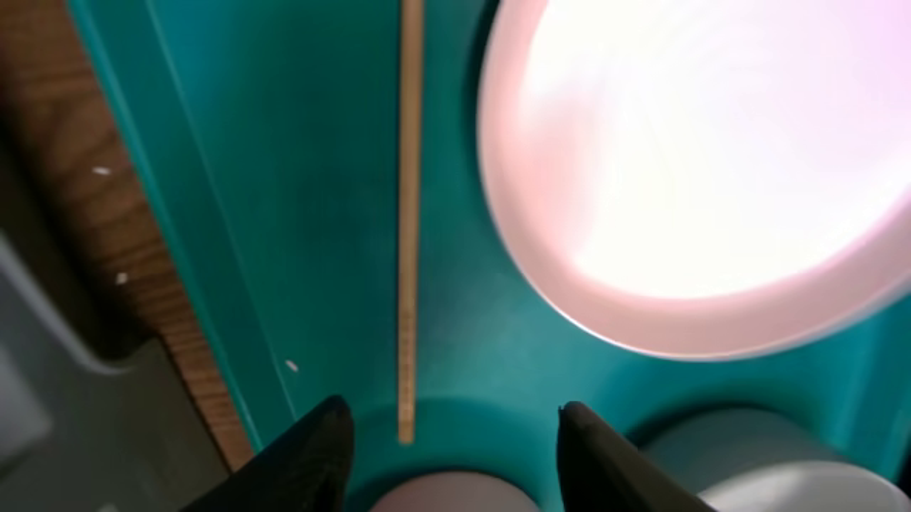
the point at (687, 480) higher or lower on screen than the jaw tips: lower
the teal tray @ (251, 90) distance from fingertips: 127 millimeters
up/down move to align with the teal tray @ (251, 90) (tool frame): up 55 millimeters
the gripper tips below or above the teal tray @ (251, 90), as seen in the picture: below
